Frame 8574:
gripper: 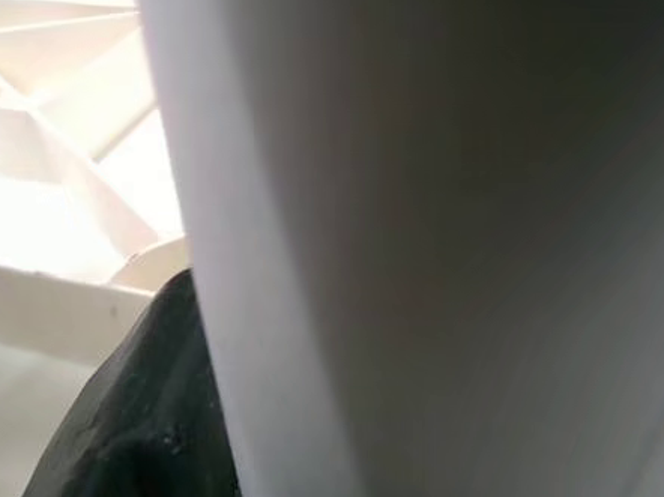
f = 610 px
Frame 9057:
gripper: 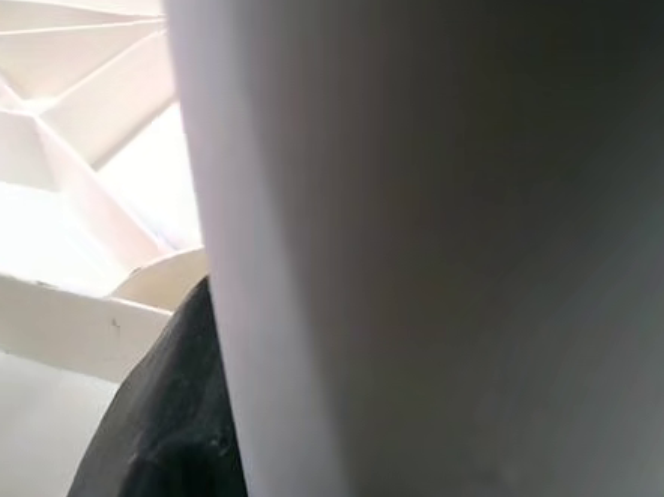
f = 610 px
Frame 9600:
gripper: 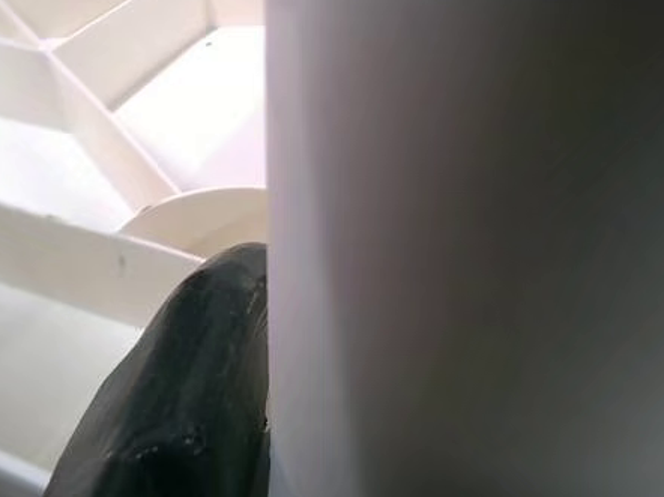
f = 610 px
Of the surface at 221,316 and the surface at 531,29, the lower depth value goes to the surface at 531,29.
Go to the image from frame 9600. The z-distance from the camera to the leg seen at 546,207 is 5.0 cm.
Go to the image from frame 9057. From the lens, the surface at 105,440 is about 6.3 cm away.
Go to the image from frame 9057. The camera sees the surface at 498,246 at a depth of 4.9 cm.
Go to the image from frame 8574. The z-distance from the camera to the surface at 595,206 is 5.0 cm.
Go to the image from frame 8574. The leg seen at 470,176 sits 4.9 cm from the camera.
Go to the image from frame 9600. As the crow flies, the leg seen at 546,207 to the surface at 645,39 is 1.5 cm.
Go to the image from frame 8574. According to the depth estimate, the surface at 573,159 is 4.7 cm from the camera.
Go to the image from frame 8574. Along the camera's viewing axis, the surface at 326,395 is 6.2 cm out.
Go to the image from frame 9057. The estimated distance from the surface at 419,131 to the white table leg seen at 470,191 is 0.6 cm.
